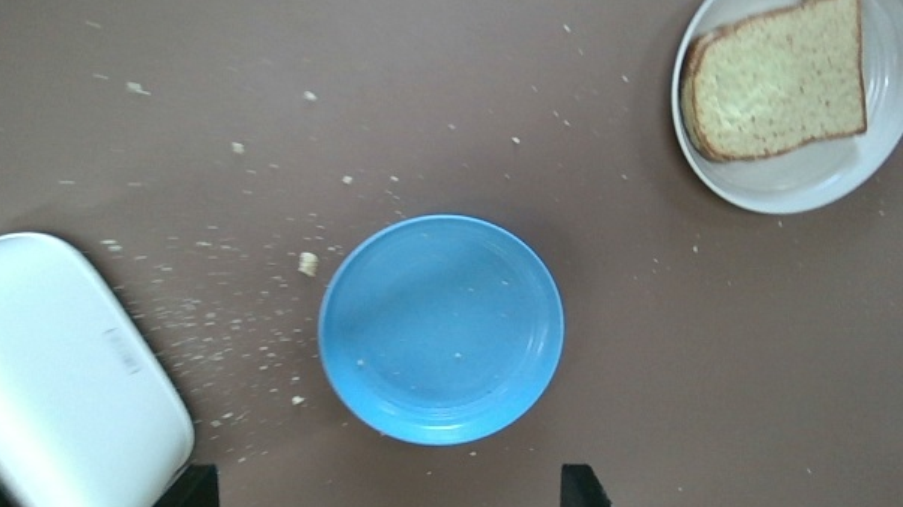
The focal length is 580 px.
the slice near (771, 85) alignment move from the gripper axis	0.27 metres to the right, 0.17 metres up.
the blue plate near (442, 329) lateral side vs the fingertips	Right.
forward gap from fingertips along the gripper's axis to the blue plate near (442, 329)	0.32 metres.
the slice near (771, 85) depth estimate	0.44 metres.
